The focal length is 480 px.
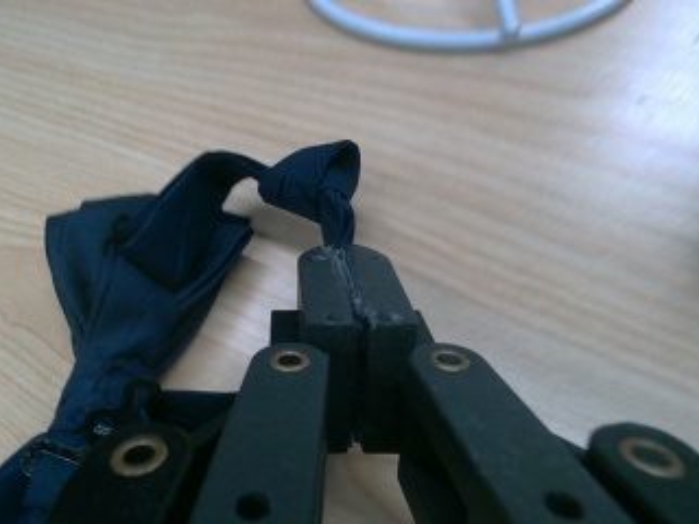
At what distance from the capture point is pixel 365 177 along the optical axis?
0.140m

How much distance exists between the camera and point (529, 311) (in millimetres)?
114

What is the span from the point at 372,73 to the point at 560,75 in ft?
0.195

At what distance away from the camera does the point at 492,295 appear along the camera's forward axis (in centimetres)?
11.7

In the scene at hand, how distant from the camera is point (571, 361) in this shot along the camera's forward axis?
0.108 m

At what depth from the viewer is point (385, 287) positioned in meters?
0.087

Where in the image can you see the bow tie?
(151, 245)

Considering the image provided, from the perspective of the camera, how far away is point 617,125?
14.4 cm

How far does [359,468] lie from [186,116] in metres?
0.130

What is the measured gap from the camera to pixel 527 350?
109mm

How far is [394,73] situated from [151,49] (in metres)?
0.099

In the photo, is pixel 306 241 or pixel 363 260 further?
pixel 306 241

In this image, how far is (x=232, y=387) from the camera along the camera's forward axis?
0.099 metres

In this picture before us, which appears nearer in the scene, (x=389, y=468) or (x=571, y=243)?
(x=389, y=468)

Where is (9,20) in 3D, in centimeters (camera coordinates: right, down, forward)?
(-16.0, -11.4, 20.7)

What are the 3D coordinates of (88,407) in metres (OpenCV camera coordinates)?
(-0.049, 0.027, 0.084)

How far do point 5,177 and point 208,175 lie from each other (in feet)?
0.337

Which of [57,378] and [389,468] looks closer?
[389,468]
